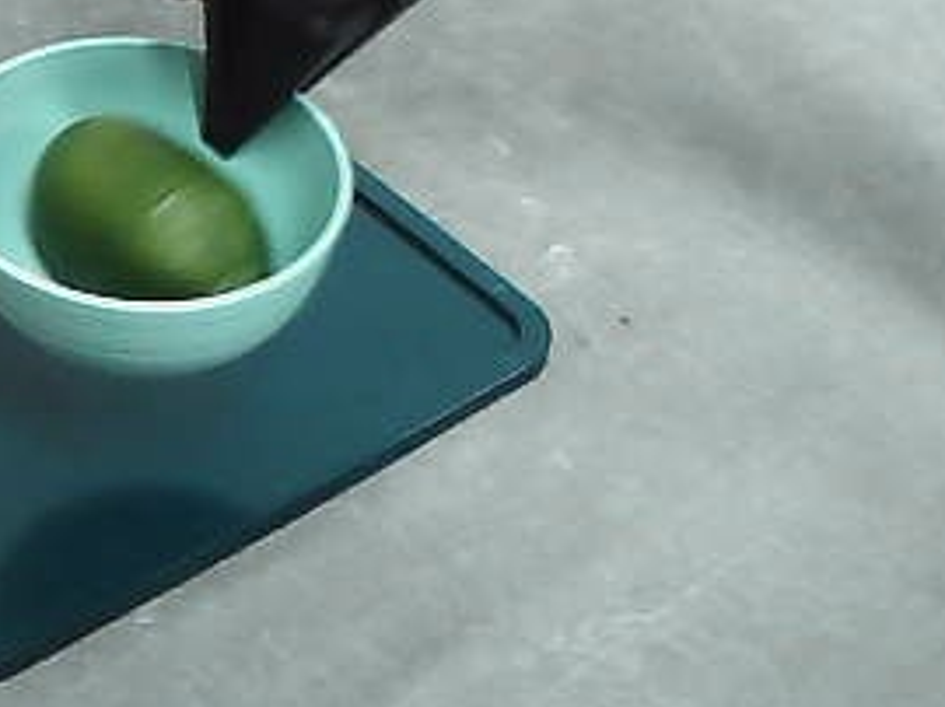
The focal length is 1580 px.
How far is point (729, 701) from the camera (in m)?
0.506
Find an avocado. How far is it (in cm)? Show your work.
Position in the image: (145, 208)
Edge pixels: (29, 208), (253, 208)
Apparent span = 253 − 29 = 224 px
Physical span ≈ 7.2 cm
Depth = focal length × physical span / apparent span = 1580 × 7.2 / 224 = 50.8 cm
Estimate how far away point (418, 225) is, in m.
0.640
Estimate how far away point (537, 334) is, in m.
0.606
